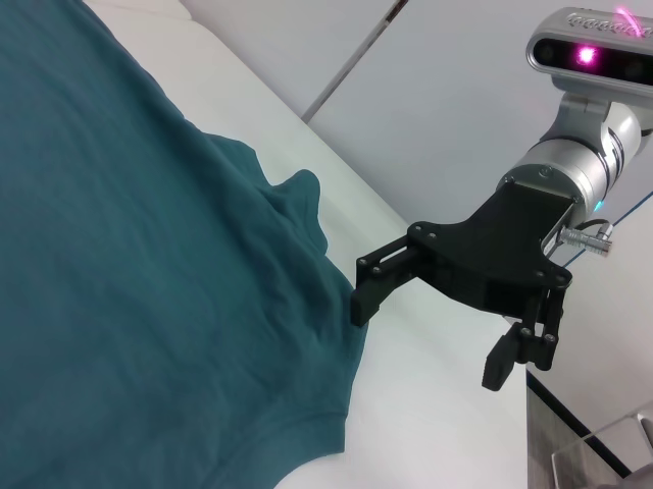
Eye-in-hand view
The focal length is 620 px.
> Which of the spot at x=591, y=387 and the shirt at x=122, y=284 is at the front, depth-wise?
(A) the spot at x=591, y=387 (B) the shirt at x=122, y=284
B
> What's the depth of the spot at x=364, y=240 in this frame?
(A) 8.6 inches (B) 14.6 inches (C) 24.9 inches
C
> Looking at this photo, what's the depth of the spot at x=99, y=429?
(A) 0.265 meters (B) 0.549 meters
A
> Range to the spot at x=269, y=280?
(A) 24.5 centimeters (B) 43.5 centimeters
B
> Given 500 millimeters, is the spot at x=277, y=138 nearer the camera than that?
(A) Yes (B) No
B
